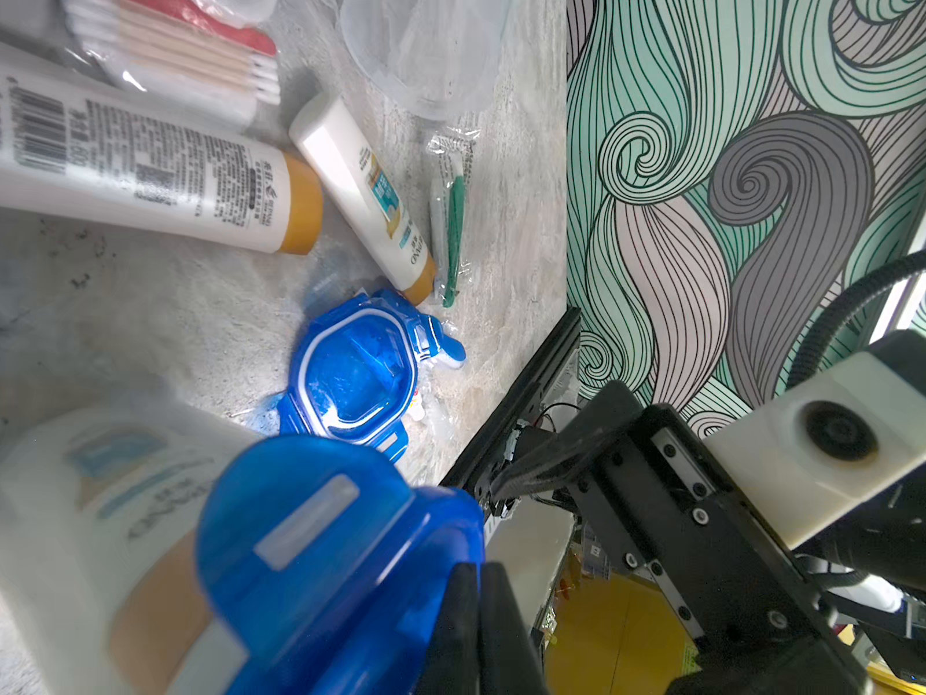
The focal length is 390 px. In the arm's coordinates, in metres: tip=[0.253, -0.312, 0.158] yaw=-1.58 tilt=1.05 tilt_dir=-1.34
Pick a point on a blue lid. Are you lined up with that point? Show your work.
Blue lid: pixel (363, 346)
Where the gripper would land if it went straight down: (179, 434)
Gap right in the image ≈ 0.098 m
Gap up in the image ≈ 0.017 m
Image right, in the arm's axes = (cos(yaw), sin(yaw)) = (cos(-1.58), sin(-1.58)) = (-0.009, -1.000)
Image up, in the arm's axes = (-sin(yaw), cos(yaw)) = (1.000, -0.009)
Move = gap right × image right + gap up × image up = 0.098 × (-0.009, -1.000) + 0.017 × (1.000, -0.009) = (0.016, -0.098) m
Goal = tip + move = (0.253, -0.312) + (0.016, -0.098) = (0.269, -0.410) m
Length of the move = √(0.016² + (-0.098)²) = 0.099 m
Lined up (within 0.02 m)? 0.099 ≥ 0.02, so no
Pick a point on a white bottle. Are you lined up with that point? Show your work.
White bottle: pixel (329, 138)
Where the gripper would land if it went straight down: (179, 434)
Gap right in the image ≈ 0.073 m
Gap up in the image ≈ 0.119 m
Image right, in the arm's axes = (cos(yaw), sin(yaw)) = (cos(-1.58), sin(-1.58)) = (-0.009, -1.000)
Image up, in the arm's axes = (-sin(yaw), cos(yaw)) = (1.000, -0.009)
Move = gap right × image right + gap up × image up = 0.073 × (-0.009, -1.000) + 0.119 × (1.000, -0.009) = (0.118, -0.074) m
Goal = tip + move = (0.253, -0.312) + (0.118, -0.074) = (0.371, -0.386) m
Length of the move = √(0.118² + (-0.074)²) = 0.139 m
Lined up (within 0.02 m)? 0.139 ≥ 0.02, so no
